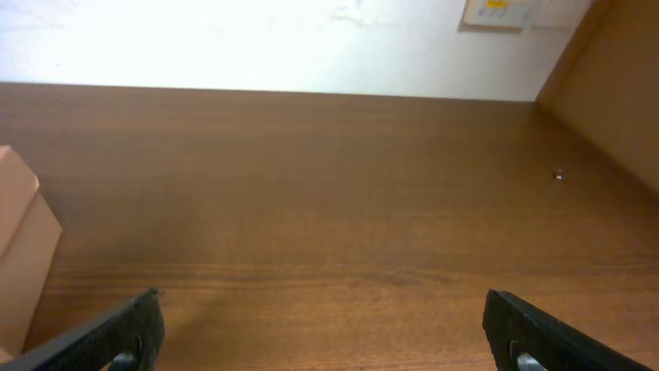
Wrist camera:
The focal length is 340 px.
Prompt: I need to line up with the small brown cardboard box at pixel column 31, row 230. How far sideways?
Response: left 249 millimeters

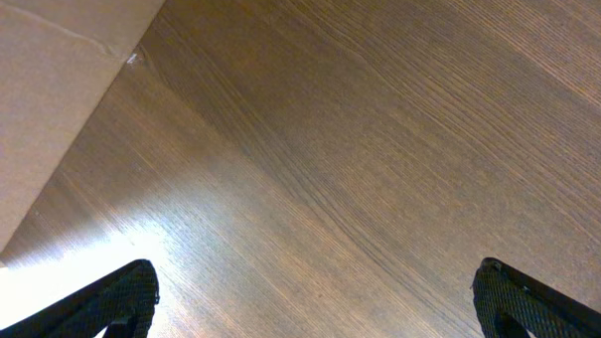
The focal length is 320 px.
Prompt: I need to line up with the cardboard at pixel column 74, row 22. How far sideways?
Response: left 279 millimeters

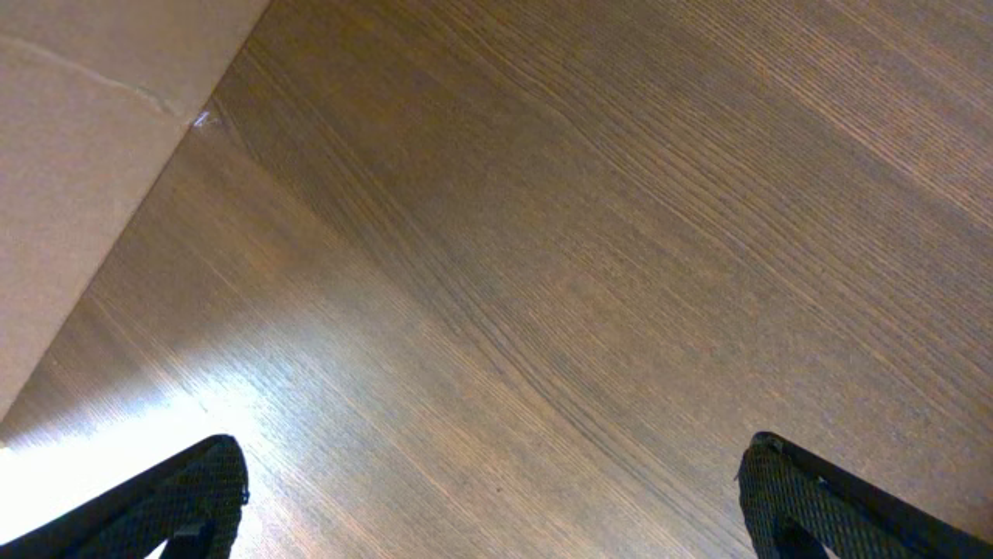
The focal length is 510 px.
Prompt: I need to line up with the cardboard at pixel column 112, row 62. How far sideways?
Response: left 281 millimeters

